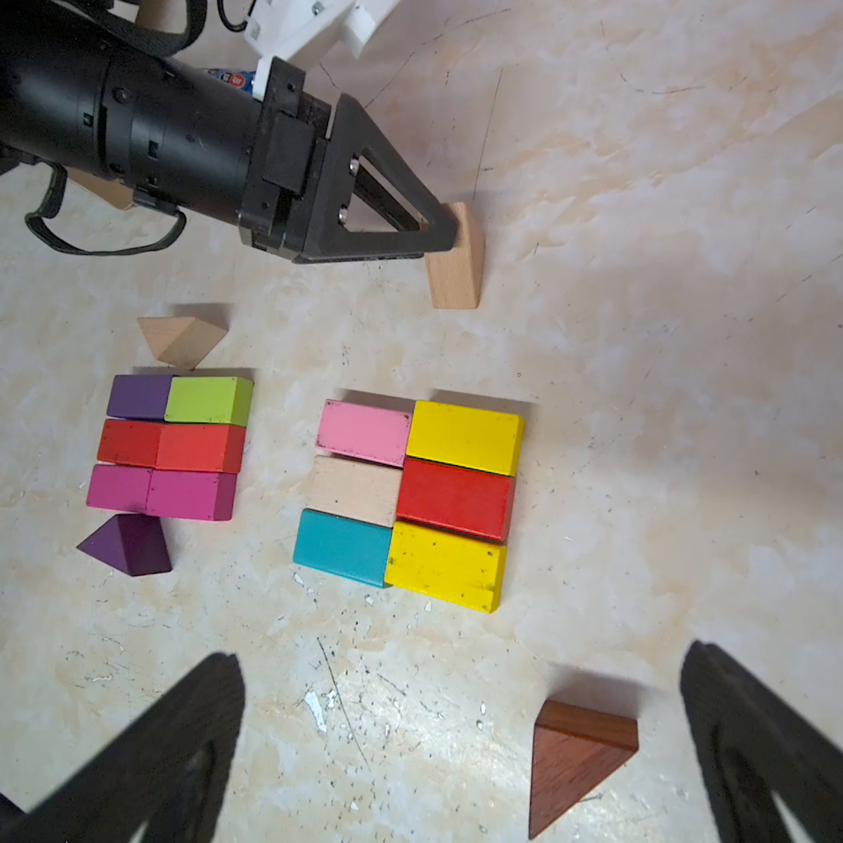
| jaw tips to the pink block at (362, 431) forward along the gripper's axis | 0.179 m |
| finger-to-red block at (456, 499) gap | 0.156 m |
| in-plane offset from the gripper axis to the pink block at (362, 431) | left: 0.060 m and down: 0.049 m |
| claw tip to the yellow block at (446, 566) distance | 0.152 m |
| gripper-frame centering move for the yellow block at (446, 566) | left: 0.009 m and down: 0.091 m |
